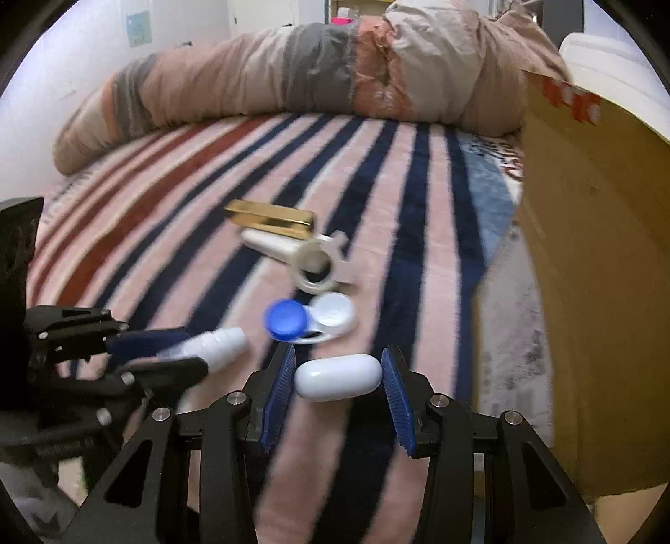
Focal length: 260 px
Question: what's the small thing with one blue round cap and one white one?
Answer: a contact lens case

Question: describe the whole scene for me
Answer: A black gripper with blue pads has a smooth white oval object between its jaws, above a striped cloth. Several small items lie on the cloth, including a gold-coloured piece and some white plastic ones, and a second black gripper is at the left with a white item at its jaws. A cardboard box stands on the right and a rolled-up patchwork quilt lies across the back.

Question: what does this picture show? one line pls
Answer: A wrist-camera view of a black gripper at a white oval object over a striped cloth with small items scattered on it, next to a cardboard box.

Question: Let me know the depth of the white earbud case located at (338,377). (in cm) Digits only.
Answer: 11

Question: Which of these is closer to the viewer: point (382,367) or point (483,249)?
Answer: point (382,367)

